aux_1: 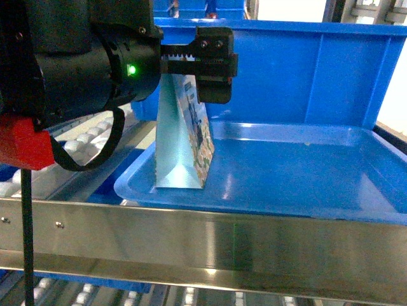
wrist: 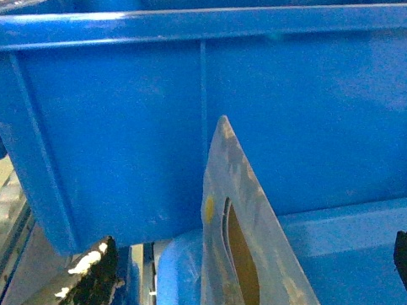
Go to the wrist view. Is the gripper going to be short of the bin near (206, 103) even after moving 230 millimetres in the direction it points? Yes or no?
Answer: No.
